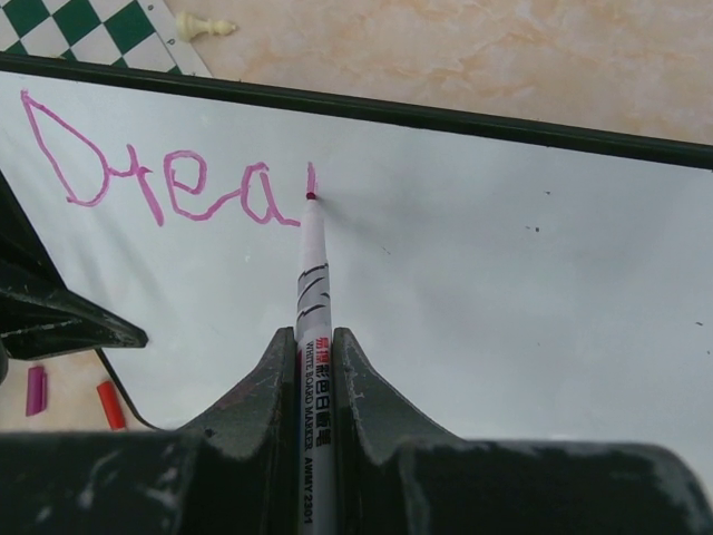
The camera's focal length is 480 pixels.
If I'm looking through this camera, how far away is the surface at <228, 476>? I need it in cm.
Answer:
Approx. 4.0 centimeters
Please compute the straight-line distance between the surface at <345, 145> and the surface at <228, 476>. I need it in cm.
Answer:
Approx. 13.1 centimeters
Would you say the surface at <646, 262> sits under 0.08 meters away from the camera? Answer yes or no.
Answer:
No
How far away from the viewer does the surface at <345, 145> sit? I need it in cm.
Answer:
Approx. 15.7 centimeters
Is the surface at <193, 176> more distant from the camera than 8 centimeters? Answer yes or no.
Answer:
Yes
